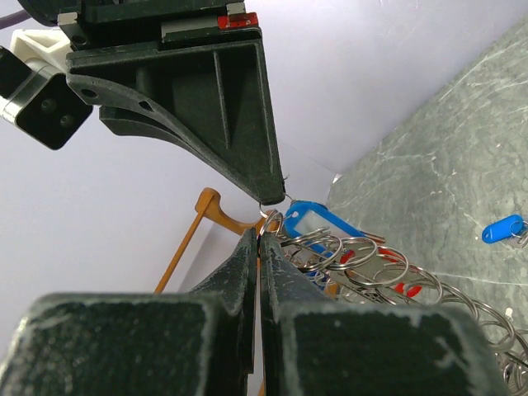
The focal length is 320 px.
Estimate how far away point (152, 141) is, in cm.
77.8
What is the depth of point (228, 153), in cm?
16.3
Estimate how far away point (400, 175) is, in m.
0.608
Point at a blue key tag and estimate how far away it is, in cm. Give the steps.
Pixel: (510, 226)
Edge pixels: (481, 237), (522, 221)
Size in the image = √((522 - 481)² + (237 - 221)²) = 44 px
Actual size ≈ 4.4 cm
Distance from the camera = focal length × actual size / size in the image = 320 × 4.4 / 44 = 32.0 cm
